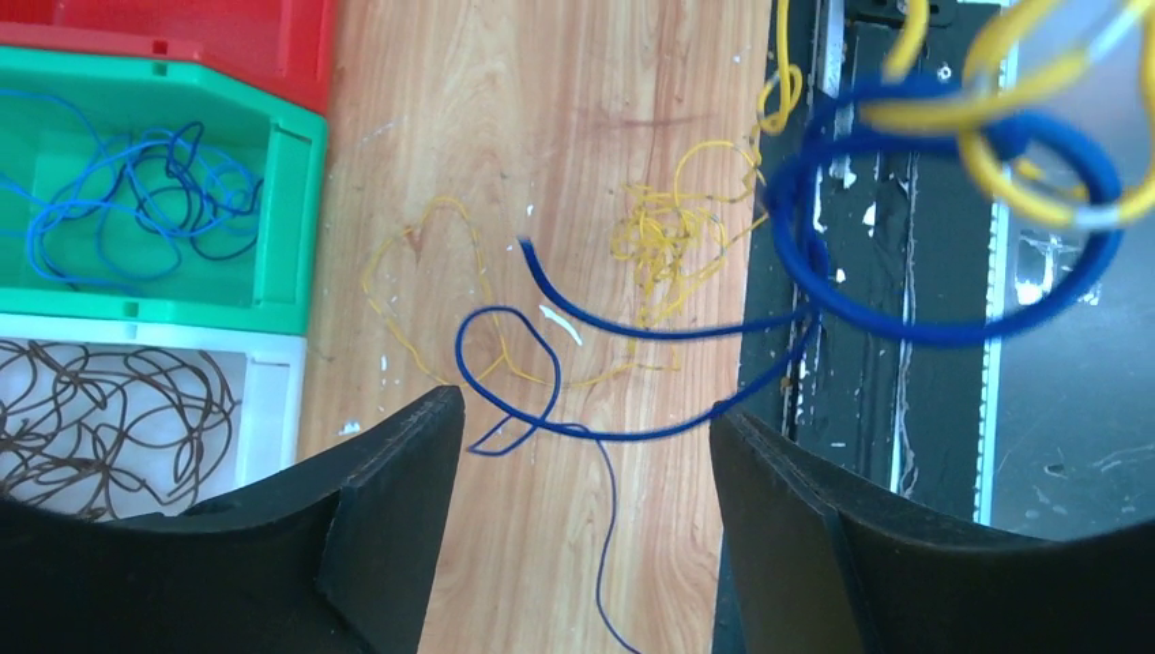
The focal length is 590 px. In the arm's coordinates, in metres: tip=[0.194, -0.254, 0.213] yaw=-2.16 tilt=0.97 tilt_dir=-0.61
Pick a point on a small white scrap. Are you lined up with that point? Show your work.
Small white scrap: at (546, 312)
Going straight down, the gripper lands at: (575, 397)
Gap right in the image ≈ -0.018 m
Gap up in the image ≈ 0.050 m
Image right, in the arm's axes = (cos(yaw), sin(yaw)) = (cos(-2.16), sin(-2.16)) = (-0.556, -0.831)
Image up, in the arm's axes = (-sin(yaw), cos(yaw)) = (0.831, -0.556)
Move = gap right · image right + gap up · image up = -0.018 · (-0.556, -0.831) + 0.050 · (0.831, -0.556) = (0.052, -0.013) m
New position = tip + move = (0.194, -0.254) + (0.052, -0.013) = (0.246, -0.267) m
Distance to move = √(0.052² + (-0.013)²) = 0.054 m
Lined up (within 0.02 m)? 0.054 ≥ 0.02, so no
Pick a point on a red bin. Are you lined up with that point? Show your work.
Red bin: at (258, 40)
Going straight down, the gripper lands at: (575, 397)
Gap right in the image ≈ -0.197 m
Gap up in the image ≈ 0.210 m
Image right, in the arm's axes = (cos(yaw), sin(yaw)) = (cos(-2.16), sin(-2.16)) = (-0.556, -0.831)
Image up, in the arm's axes = (-sin(yaw), cos(yaw)) = (0.831, -0.556)
Move = gap right · image right + gap up · image up = -0.197 · (-0.556, -0.831) + 0.210 · (0.831, -0.556) = (0.284, 0.047) m
New position = tip + move = (0.194, -0.254) + (0.284, 0.047) = (0.478, -0.207) m
Distance to move = √(0.284² + 0.047²) = 0.288 m
Lined up (within 0.02 m)? 0.288 ≥ 0.02, so no
